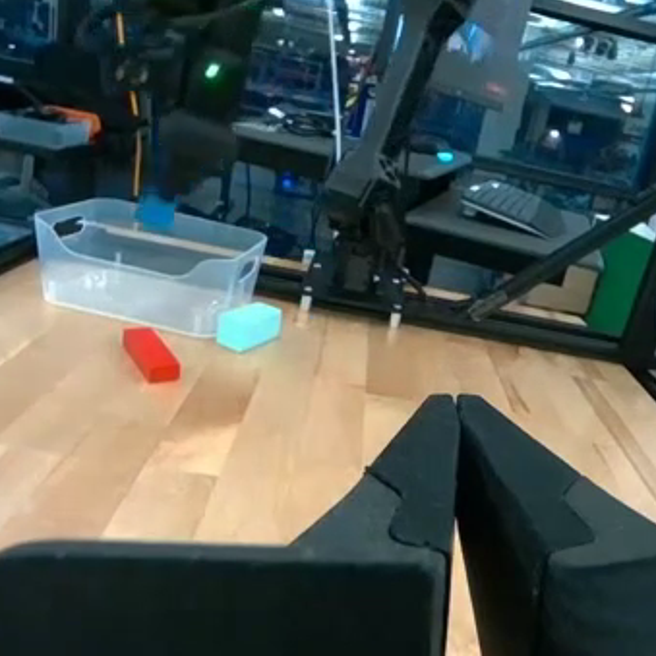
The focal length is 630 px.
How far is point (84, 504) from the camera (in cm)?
35.4
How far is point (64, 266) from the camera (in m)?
0.60
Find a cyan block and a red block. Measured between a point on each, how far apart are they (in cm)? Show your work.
Cyan block: pixel (250, 324), depth ~ 60.0 cm
Red block: pixel (148, 349), depth ~ 53.2 cm
Offset in the image plane ~ 7.5 cm
Depth offset = 60.0 - 53.2 = 6.8 cm
Total distance = sqrt(offset in the image plane**2 + depth offset**2) = sqrt(7.5**2 + 6.8**2) = 10.1 cm
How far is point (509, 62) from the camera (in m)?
1.35
